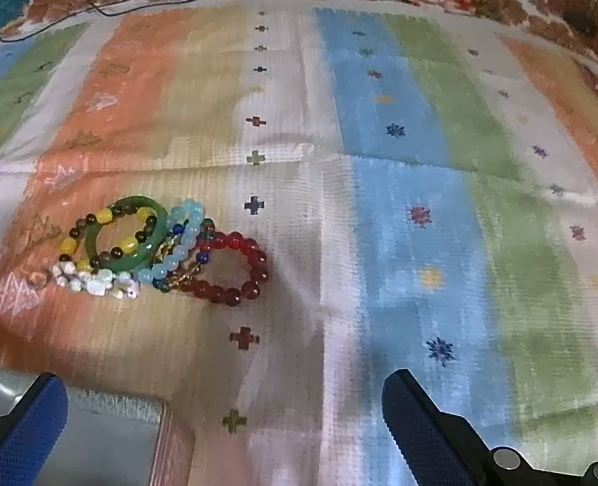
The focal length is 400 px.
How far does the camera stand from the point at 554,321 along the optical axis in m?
0.281

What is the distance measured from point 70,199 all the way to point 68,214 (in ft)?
0.059

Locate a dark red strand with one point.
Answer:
(239, 268)

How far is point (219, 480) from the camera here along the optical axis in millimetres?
197

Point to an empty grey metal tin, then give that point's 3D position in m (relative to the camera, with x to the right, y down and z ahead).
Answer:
(97, 469), at (-0.119, 0.139, 0.192)

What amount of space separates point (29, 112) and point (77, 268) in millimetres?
286

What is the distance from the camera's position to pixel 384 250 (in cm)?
30.6

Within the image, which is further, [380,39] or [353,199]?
[380,39]

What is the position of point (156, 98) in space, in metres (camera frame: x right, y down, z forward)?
(-0.156, -0.169, 0.414)

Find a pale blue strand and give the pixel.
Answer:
(182, 243)

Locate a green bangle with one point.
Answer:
[129,230]

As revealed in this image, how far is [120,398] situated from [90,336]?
0.098 meters

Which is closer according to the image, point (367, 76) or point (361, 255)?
point (361, 255)

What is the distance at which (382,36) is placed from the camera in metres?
0.531

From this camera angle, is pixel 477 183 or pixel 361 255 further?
pixel 477 183

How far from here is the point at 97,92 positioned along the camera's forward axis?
42.3 centimetres

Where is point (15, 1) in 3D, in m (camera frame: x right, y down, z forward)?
(-0.606, -0.577, 0.610)

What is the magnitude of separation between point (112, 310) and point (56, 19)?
679mm

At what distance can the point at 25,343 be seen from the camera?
0.240 m

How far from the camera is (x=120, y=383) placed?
0.234 m

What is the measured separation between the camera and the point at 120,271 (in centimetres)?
27.8
